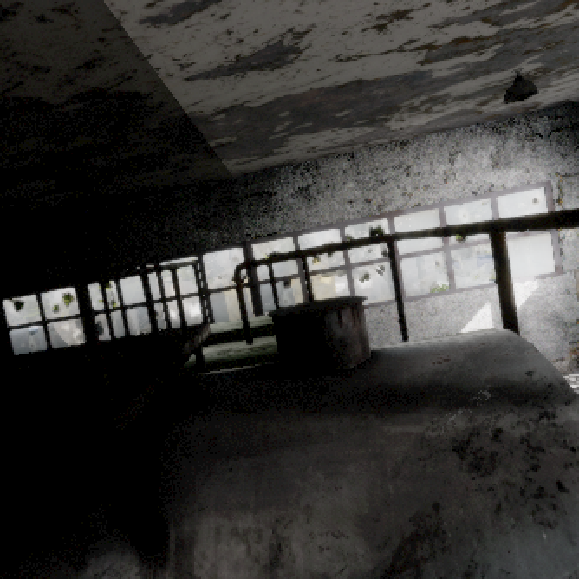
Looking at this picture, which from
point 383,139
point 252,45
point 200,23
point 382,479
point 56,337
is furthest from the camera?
point 56,337

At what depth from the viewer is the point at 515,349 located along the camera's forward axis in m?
4.17

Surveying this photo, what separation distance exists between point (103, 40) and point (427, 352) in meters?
3.99

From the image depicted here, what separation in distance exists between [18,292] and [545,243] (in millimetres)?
17608

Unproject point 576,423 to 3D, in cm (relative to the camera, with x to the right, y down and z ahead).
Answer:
(159, 79, 351)

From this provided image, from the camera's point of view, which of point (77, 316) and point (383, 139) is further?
point (77, 316)

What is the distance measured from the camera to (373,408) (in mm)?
3766

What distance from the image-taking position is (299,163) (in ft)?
52.2

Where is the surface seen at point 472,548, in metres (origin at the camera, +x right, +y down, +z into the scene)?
(0.93, 1.39, 3.11)

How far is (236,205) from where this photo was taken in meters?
16.0

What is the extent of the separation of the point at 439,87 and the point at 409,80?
4.04ft

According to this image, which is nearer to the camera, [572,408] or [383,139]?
[572,408]

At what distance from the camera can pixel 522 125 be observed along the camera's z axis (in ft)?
52.3

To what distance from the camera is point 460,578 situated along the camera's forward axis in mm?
3056

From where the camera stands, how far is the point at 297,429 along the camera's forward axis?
3.68 m

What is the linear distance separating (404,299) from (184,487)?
43.9ft

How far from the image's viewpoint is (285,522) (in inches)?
127

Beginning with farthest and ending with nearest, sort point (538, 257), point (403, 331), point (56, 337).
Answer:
point (56, 337) > point (538, 257) > point (403, 331)

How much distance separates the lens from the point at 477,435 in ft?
11.5

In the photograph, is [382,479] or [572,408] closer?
[382,479]

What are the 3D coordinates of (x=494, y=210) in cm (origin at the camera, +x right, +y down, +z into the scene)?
(521, -202, 1613)

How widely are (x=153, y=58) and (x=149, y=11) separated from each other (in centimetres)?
106

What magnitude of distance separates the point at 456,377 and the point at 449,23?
4985mm
